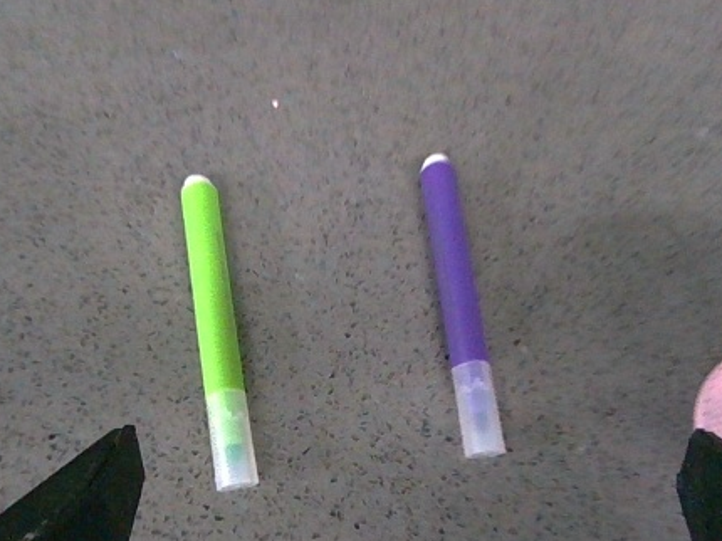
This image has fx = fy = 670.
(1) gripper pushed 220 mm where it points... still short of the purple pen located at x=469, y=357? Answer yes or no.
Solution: no
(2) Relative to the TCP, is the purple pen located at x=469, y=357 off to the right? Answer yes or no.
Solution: yes
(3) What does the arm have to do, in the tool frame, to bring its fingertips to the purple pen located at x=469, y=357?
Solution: right 45 mm, down 90 mm, forward 162 mm
